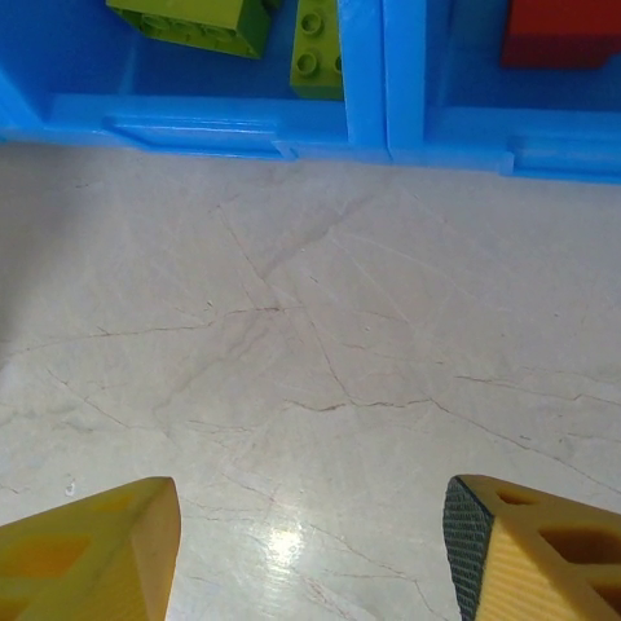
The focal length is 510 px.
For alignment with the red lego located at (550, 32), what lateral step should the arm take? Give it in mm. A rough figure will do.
84 mm right
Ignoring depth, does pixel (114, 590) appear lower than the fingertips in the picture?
Yes
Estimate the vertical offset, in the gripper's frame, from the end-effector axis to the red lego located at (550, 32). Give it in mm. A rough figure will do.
82 mm up
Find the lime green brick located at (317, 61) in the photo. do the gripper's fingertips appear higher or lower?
Lower
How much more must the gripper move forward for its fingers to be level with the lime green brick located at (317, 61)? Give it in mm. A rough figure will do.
Approximately 162 mm
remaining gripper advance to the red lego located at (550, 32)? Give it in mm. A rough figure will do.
Approximately 134 mm
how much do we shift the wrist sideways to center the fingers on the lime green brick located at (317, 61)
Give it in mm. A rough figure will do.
3 mm right
